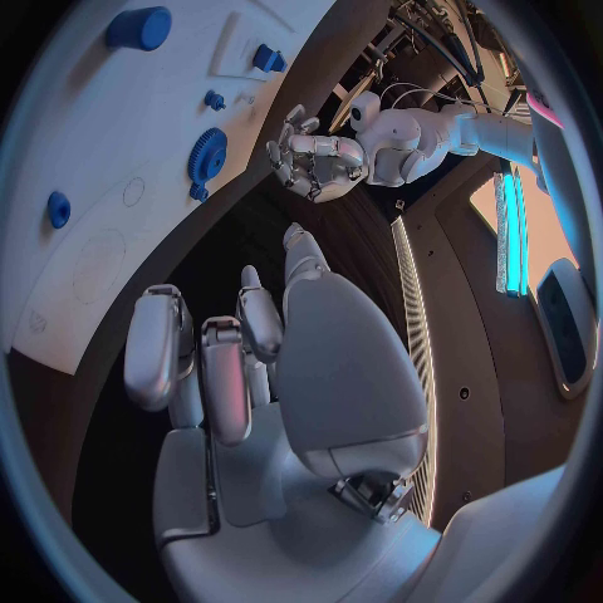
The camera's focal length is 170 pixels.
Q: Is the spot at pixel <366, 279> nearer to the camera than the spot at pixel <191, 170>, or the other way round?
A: The spot at pixel <191, 170>
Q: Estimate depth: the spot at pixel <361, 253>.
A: 1428 mm
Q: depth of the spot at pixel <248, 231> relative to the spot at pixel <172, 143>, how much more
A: 623 mm
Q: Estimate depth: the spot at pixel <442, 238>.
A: 1661 mm
